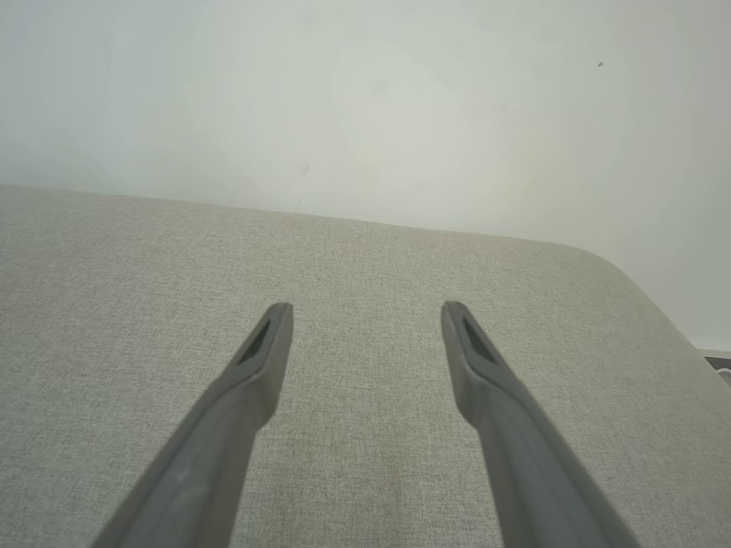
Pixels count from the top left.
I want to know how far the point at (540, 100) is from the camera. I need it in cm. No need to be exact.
It's about 49 cm away.

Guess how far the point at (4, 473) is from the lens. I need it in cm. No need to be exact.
Looks like 18 cm.

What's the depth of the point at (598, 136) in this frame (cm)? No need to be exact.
Its depth is about 51 cm.

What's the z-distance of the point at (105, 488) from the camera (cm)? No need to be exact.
Roughly 18 cm.

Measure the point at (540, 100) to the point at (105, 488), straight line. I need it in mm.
I'd say 579 mm.

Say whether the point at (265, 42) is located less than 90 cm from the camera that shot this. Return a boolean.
True

